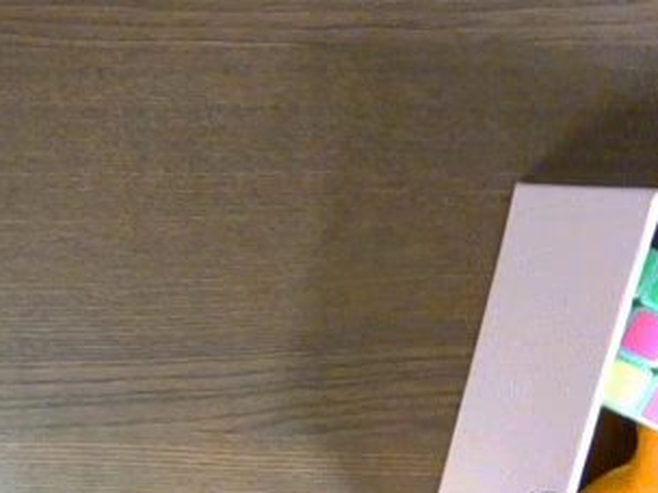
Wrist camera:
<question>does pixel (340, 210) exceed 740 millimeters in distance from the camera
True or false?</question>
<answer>false</answer>
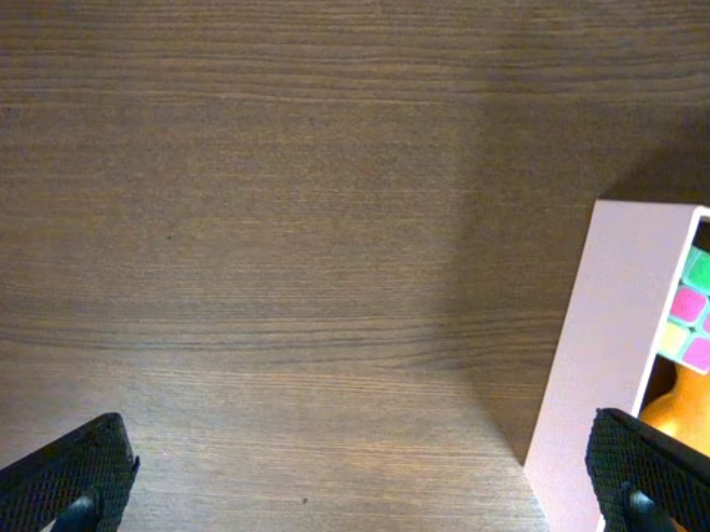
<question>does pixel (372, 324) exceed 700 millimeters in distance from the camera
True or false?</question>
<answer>false</answer>
